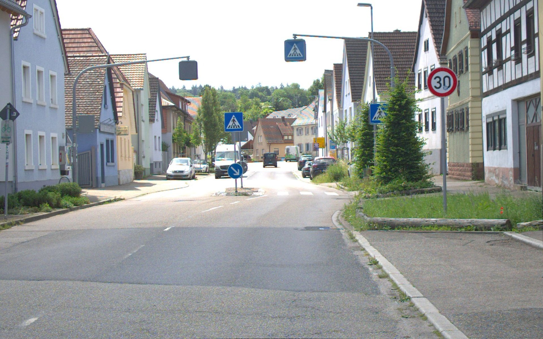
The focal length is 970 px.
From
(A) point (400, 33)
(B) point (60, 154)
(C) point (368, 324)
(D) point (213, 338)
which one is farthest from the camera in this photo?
(A) point (400, 33)

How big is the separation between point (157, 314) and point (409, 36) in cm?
6877

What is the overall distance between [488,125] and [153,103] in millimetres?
39445

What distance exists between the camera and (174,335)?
8.21 m

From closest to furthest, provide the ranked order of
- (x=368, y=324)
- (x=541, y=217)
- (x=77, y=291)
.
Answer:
(x=368, y=324), (x=77, y=291), (x=541, y=217)

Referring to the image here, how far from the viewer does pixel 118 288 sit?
36.7 ft

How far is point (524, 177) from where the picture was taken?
3251 centimetres

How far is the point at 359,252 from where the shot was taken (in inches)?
601

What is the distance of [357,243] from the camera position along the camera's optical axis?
16.9 meters

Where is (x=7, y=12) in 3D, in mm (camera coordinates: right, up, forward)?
(-8781, 5102, 32405)

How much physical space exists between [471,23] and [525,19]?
40.6 feet

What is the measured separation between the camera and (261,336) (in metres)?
8.15

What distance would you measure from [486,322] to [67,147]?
1322 inches

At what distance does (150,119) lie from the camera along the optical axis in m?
73.0

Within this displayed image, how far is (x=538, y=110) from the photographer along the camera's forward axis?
102 ft

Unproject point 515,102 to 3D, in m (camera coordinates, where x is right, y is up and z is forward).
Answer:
(8.49, 2.19, 33.45)

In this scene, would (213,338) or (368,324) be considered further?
(368,324)

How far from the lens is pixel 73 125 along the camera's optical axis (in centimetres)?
4168

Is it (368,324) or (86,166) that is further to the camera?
(86,166)

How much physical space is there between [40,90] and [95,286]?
26.7 meters

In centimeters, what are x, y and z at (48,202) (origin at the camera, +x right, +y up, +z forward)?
(-632, -104, 2762)

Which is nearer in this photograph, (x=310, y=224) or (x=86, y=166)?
(x=310, y=224)

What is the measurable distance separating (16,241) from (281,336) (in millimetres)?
10605
